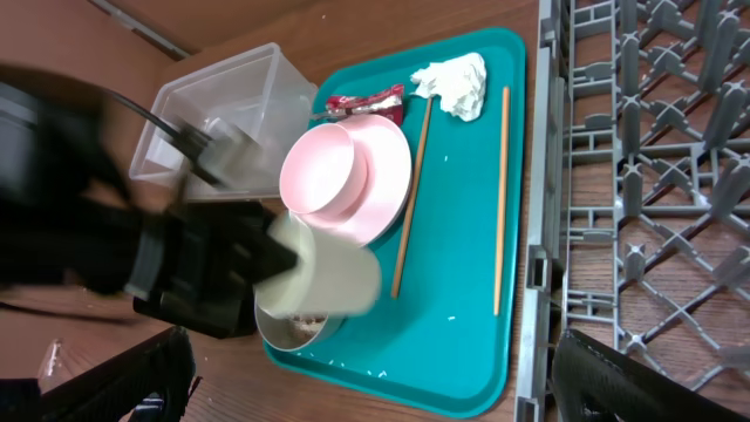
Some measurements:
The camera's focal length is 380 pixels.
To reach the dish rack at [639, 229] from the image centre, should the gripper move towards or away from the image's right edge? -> Towards
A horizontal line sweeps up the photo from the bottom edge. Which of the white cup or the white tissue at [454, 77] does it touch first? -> The white cup
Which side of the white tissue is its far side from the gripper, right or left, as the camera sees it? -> Right
